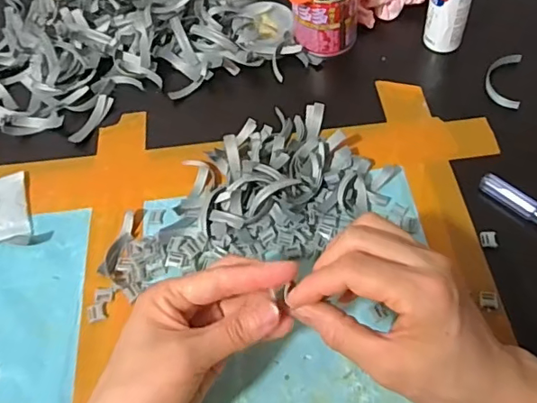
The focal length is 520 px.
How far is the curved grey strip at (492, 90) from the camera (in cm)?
51.4
